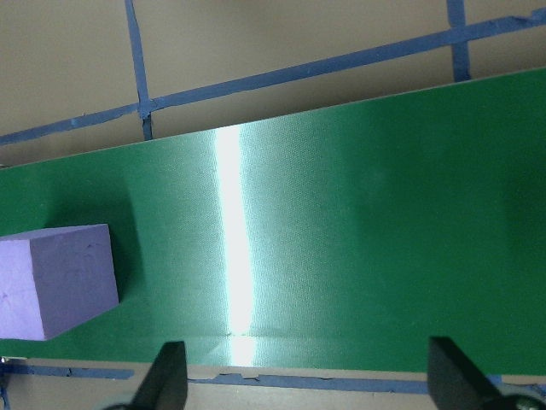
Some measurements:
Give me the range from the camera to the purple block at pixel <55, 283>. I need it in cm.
23.6
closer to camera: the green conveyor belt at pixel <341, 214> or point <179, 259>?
green conveyor belt at pixel <341, 214>
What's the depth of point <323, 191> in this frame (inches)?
8.7
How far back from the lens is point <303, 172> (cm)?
22.2
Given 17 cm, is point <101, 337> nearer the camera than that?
Nope
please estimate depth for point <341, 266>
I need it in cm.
22.1
